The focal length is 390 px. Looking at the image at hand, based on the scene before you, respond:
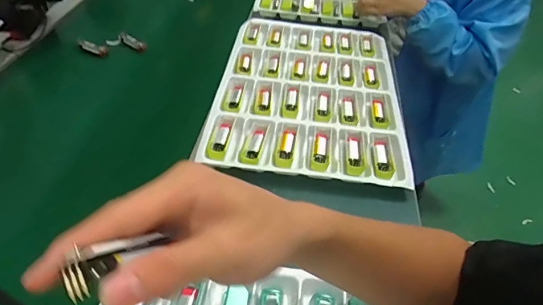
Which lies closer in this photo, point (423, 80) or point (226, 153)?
point (226, 153)

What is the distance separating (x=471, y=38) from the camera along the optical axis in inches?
31.32

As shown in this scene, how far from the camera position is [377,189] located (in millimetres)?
550

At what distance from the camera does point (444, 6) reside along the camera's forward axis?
2.680ft

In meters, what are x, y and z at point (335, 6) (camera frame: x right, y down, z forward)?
(0.152, -0.347, 0.924)

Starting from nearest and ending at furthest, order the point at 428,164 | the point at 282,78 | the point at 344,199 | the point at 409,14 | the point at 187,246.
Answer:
the point at 187,246, the point at 344,199, the point at 282,78, the point at 409,14, the point at 428,164

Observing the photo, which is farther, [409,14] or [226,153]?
[409,14]

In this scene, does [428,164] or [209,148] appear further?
[428,164]

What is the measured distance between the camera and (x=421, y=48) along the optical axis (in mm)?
844

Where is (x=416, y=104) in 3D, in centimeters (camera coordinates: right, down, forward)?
(39.0, -13.0, 104.3)

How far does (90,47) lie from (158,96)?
0.202 metres

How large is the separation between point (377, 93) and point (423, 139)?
55.7 centimetres

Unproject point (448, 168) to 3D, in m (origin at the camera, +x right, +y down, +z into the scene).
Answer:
(0.615, 0.054, 1.347)

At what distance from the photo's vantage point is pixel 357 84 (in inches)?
28.36

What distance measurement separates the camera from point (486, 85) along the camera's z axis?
93.4 cm

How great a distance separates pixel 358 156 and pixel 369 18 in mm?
457

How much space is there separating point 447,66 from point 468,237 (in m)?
1.072

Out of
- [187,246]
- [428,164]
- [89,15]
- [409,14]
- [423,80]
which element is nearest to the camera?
[187,246]

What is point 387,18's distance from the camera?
0.878m

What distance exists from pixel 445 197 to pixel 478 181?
0.151 metres

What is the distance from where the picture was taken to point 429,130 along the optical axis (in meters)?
1.121

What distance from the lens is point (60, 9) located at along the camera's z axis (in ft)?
2.798

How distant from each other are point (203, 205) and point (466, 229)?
1705 millimetres
